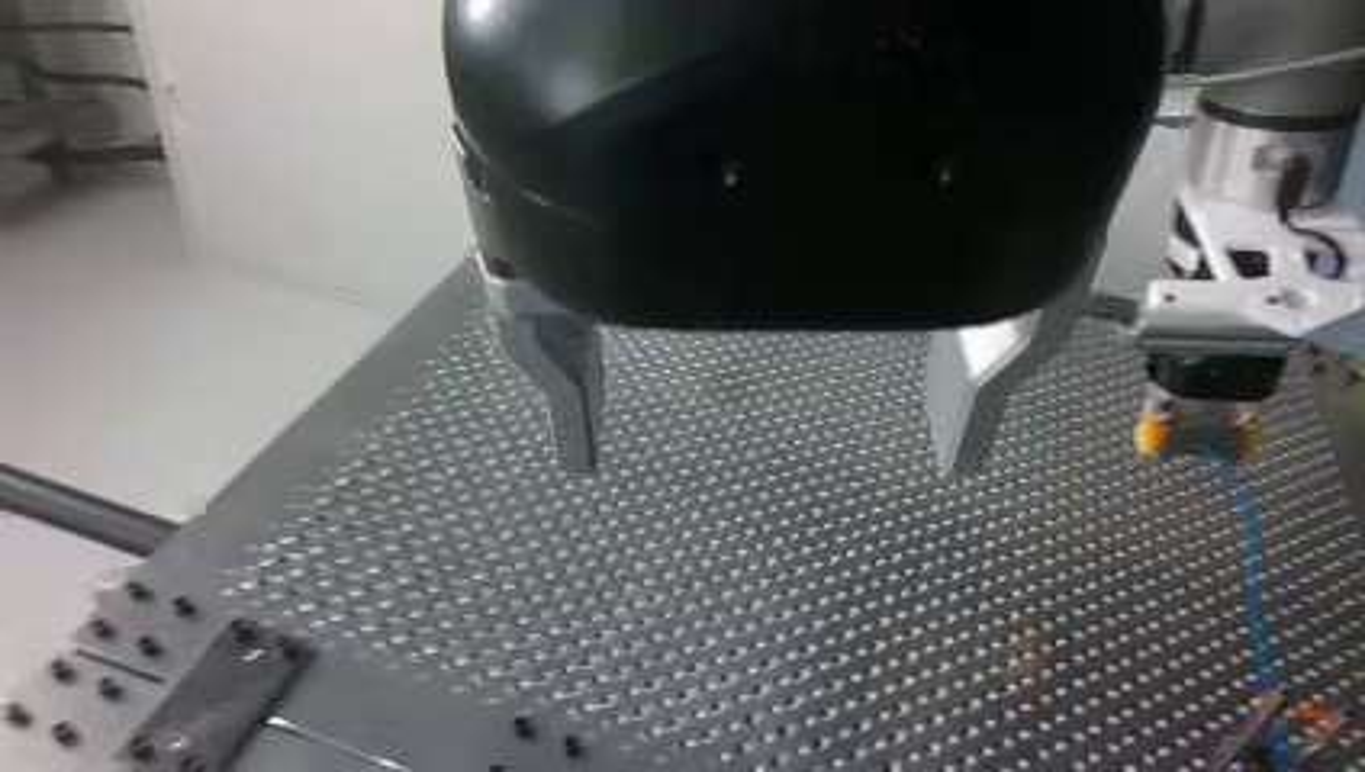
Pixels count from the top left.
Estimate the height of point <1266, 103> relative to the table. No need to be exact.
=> 13 inches.
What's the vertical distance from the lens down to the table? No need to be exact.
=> 19 inches.
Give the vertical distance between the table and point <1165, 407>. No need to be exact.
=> 6 inches.
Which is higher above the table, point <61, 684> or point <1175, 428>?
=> Point <1175, 428>.
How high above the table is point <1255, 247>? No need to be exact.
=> 11 inches.
